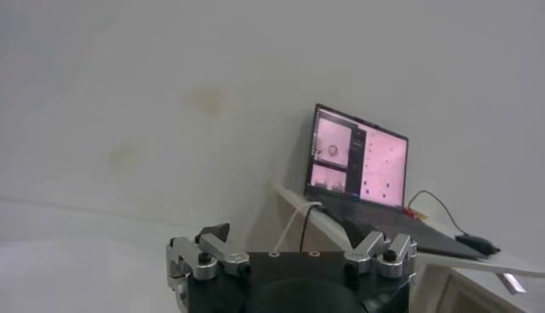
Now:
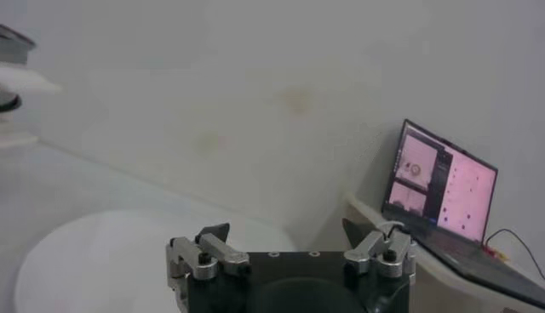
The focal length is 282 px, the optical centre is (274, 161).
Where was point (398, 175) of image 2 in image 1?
[316, 158]
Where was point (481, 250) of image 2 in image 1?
[402, 214]
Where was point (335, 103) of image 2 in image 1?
[246, 97]
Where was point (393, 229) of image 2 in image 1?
[311, 209]
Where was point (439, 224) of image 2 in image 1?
[362, 197]
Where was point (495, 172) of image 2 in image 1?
[406, 141]
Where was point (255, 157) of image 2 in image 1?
[172, 163]
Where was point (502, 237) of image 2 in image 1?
[421, 198]
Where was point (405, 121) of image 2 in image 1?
[317, 105]
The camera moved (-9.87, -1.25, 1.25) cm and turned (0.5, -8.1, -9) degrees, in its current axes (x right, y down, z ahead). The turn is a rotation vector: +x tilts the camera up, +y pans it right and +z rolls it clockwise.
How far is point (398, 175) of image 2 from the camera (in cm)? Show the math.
Same point in image 1: (316, 158)
Lens distortion: small
Without the rotation = (316, 158) rotated by (-0.5, 8.1, 9) degrees = (358, 170)
Parallax in x = 358 - 398 = -40 px
Pixels from centre = 358 - 274 = 84 px
Depth = (focal length * move right - pixels from centre * move ahead) / parallax = (282 * (-9.87) - 84 * 1.25) / (-40) = (-2783.34 - 105) / (-40) = -2888.34 / (-40) = 72.2 cm
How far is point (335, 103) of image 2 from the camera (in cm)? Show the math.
Same point in image 1: (246, 97)
Lens distortion: small
Without the rotation = (246, 97) rotated by (-0.5, 8.1, 9) degrees = (296, 99)
Parallax in x = 296 - 335 = -39 px
Pixels from centre = 296 - 274 = 22 px
Depth = (focal length * move right - pixels from centre * move ahead) / parallax = (282 * (-9.87) - 22 * 1.25) / (-39) = (-2783.34 - 27.5) / (-39) = -2810.84 / (-39) = 72.1 cm
